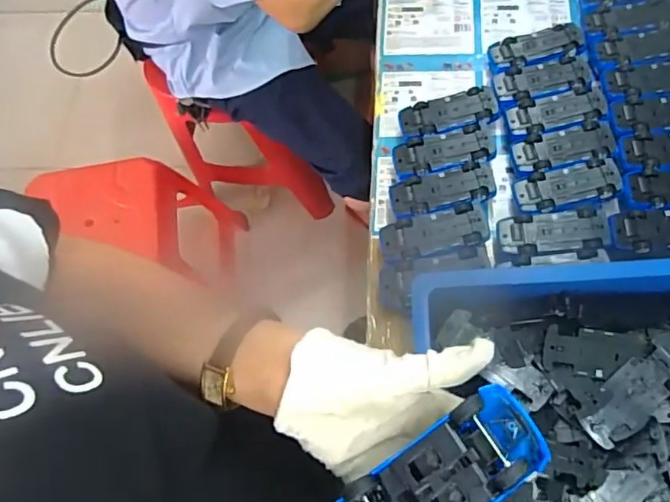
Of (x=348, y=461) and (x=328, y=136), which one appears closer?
(x=348, y=461)

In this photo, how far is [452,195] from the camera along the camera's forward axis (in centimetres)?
62.2

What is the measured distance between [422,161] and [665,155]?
304 mm

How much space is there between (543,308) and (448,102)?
312 millimetres

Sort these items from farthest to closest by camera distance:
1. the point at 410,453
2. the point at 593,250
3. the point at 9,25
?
the point at 9,25 > the point at 593,250 > the point at 410,453

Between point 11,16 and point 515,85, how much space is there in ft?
6.664

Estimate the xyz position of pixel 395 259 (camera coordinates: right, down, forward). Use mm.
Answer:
(75, 10, 617)

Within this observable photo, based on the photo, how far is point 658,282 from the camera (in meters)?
0.485

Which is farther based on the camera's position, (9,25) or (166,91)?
(9,25)

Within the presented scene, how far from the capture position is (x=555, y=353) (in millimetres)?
492

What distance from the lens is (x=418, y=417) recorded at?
311 mm

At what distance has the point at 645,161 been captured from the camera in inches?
23.01

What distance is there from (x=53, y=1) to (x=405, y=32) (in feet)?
5.814

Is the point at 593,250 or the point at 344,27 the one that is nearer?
the point at 593,250

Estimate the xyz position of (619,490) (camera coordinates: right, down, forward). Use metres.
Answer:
(0.278, 0.235, 0.471)

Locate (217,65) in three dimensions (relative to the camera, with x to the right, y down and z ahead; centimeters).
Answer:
(-20.1, -33.1, 97.4)

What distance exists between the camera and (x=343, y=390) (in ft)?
0.971

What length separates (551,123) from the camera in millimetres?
627

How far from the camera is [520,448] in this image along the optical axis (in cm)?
28.3

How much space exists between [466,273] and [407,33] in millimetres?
438

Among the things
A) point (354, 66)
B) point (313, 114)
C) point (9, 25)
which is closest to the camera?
point (313, 114)

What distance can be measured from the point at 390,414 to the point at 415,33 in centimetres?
63.6

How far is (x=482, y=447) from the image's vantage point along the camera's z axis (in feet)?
0.940
